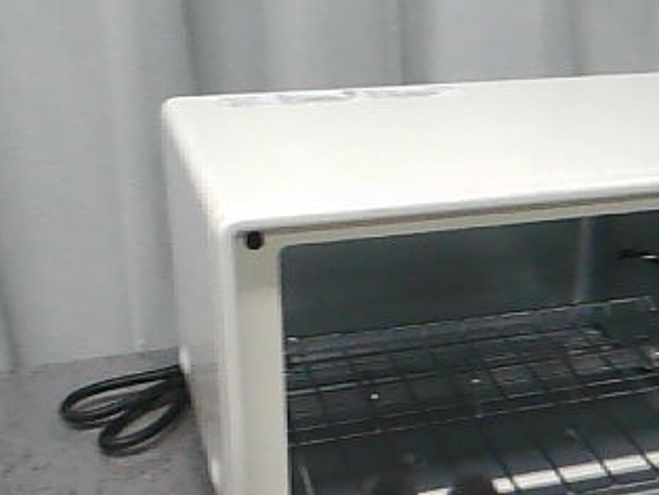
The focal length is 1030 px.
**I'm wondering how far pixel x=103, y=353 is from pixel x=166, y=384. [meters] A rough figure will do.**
0.09 meters

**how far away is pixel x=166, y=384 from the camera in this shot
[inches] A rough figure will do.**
26 inches

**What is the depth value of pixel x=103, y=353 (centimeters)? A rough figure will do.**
74 centimeters

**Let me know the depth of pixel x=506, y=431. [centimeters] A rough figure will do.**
57 centimeters

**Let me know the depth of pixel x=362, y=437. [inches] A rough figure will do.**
22 inches

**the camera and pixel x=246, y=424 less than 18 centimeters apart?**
no

